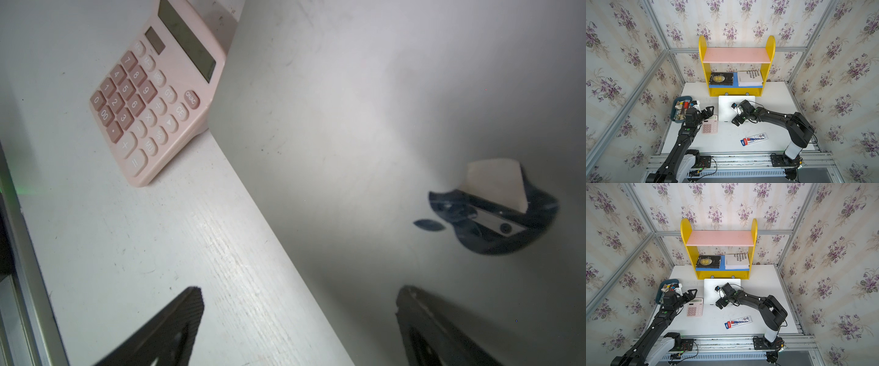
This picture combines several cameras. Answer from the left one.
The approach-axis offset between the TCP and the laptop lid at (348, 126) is 1.4 inches.
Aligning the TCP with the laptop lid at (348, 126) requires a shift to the right.
